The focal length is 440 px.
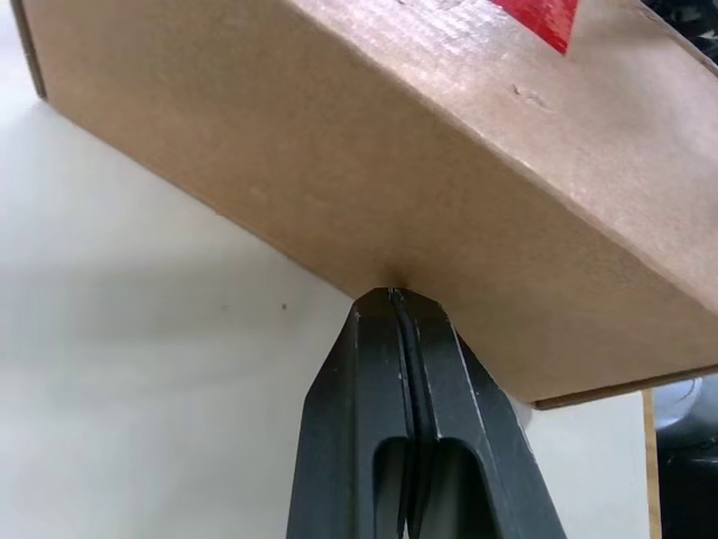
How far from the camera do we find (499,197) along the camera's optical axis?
0.068m

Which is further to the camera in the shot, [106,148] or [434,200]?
[106,148]

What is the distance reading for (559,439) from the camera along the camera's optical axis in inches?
4.86

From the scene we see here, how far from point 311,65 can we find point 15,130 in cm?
7.7

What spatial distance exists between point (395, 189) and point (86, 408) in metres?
0.069

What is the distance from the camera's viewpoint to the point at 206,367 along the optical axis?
0.294 feet

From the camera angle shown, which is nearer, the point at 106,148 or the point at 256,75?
the point at 256,75

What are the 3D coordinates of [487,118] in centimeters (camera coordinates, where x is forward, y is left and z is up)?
(6.6, -1.9, 2.3)

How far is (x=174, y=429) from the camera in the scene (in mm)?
83

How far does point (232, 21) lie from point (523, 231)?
0.055 metres

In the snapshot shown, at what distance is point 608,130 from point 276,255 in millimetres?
75

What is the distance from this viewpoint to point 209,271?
0.323 ft

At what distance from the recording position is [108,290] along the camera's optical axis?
89 millimetres

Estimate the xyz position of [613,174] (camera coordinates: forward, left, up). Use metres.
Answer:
(0.075, -0.044, 0.016)

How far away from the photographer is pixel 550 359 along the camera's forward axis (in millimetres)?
99

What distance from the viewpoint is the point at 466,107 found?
0.212ft

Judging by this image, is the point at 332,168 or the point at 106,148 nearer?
the point at 332,168

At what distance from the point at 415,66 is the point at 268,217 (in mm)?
46

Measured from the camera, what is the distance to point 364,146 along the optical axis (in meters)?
0.070

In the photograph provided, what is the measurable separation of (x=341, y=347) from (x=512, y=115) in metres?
0.047

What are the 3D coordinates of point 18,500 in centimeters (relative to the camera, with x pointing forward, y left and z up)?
(7.2, 5.7, -3.9)
